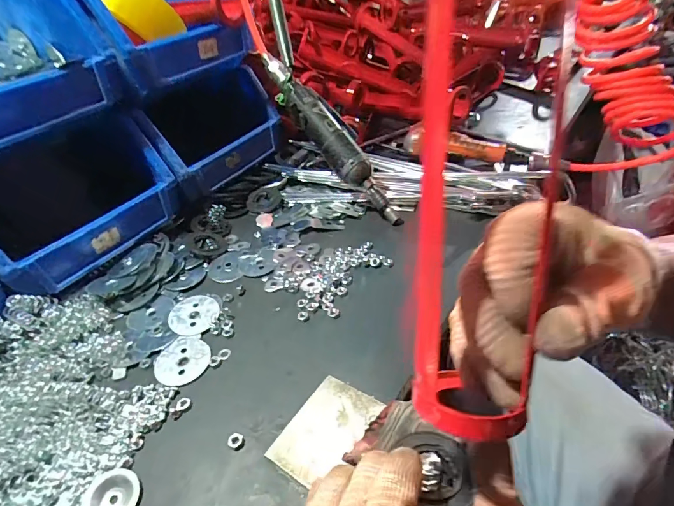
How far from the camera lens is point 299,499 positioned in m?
0.248

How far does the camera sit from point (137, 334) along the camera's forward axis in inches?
14.88

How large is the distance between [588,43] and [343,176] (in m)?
0.326

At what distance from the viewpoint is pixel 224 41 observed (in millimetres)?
524

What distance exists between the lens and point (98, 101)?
1.354 feet

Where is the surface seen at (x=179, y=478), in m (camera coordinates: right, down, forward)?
(-0.107, 0.154, 0.268)

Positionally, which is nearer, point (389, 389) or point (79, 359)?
point (389, 389)

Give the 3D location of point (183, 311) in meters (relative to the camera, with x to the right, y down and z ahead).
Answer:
(-0.153, 0.059, 0.391)

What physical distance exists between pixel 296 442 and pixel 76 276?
30.8cm

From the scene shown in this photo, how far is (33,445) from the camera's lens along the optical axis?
0.288 metres

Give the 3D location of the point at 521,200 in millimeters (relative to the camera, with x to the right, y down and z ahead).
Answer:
(213, -61, 455)

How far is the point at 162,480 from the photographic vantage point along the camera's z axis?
0.268 m

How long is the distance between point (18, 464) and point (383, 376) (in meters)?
0.270

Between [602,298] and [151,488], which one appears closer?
[602,298]

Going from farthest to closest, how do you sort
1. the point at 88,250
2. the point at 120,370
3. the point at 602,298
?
the point at 88,250, the point at 120,370, the point at 602,298

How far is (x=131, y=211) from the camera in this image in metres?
0.454

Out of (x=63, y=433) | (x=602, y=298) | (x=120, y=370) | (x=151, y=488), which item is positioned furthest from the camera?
(x=120, y=370)

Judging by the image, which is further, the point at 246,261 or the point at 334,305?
the point at 246,261

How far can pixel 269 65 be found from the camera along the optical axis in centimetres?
50.1

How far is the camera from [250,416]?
0.299m

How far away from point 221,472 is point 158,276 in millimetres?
242

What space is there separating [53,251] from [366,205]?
1.139 feet

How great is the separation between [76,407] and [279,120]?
467mm
